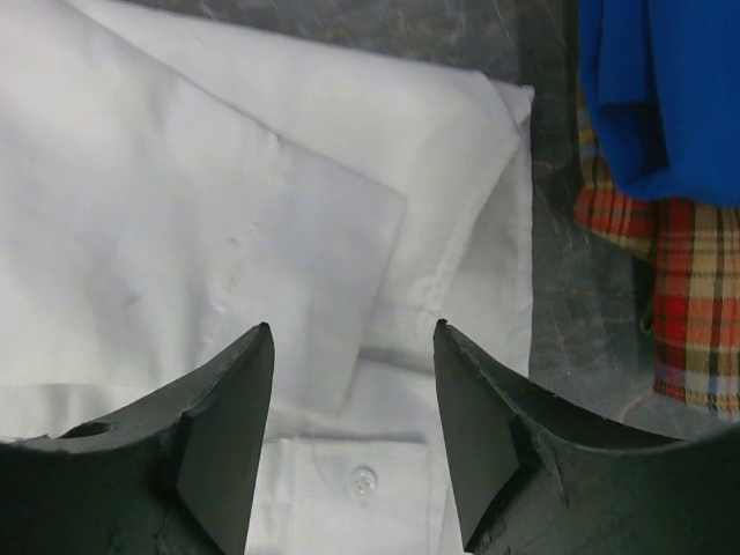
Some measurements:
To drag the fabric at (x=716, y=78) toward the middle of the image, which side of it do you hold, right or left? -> left
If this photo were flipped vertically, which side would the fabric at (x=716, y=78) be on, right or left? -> right
